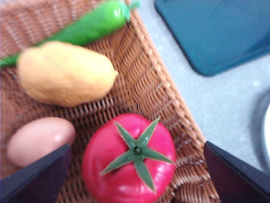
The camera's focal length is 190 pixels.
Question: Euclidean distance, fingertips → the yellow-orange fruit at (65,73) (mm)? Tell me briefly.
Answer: The straight-line distance between the gripper tips and the yellow-orange fruit at (65,73) is 108 mm.

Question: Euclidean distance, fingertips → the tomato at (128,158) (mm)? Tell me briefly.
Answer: The straight-line distance between the gripper tips and the tomato at (128,158) is 27 mm.

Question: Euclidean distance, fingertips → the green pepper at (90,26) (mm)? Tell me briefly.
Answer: The straight-line distance between the gripper tips and the green pepper at (90,26) is 162 mm.

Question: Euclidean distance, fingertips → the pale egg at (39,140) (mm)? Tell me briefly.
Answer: The straight-line distance between the gripper tips and the pale egg at (39,140) is 106 mm.

